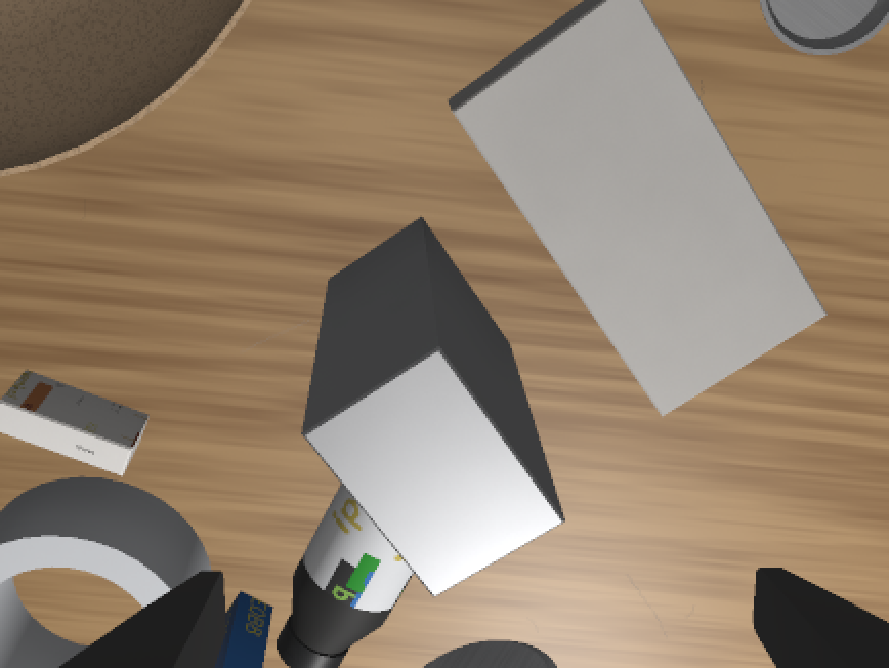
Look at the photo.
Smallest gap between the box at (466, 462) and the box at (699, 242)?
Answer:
approx. 3.3 centimetres
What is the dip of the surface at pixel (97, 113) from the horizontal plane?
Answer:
approx. 66°
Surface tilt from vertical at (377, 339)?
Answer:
approx. 0°
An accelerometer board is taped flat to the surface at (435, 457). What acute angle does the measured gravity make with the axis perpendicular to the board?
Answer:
approx. 0°
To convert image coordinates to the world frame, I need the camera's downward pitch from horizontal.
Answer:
approx. 69°
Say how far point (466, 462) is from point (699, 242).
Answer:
approx. 15.1 centimetres
